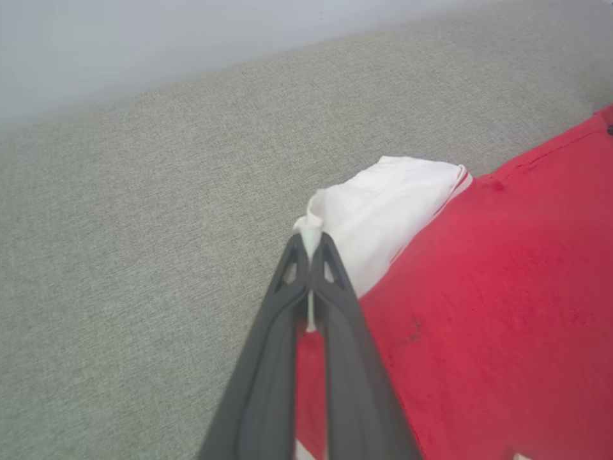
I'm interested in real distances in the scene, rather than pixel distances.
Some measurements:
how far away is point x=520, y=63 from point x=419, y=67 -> About 123 millimeters apart.
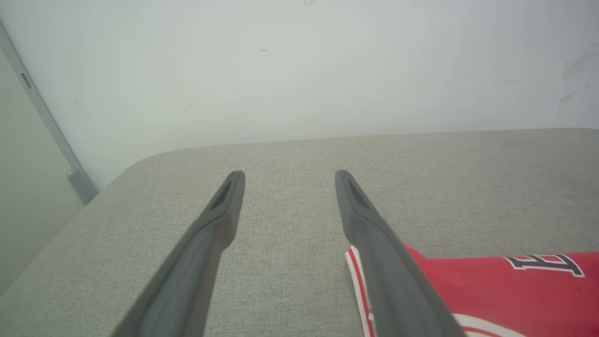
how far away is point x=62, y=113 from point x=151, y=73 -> About 310 millimeters apart.
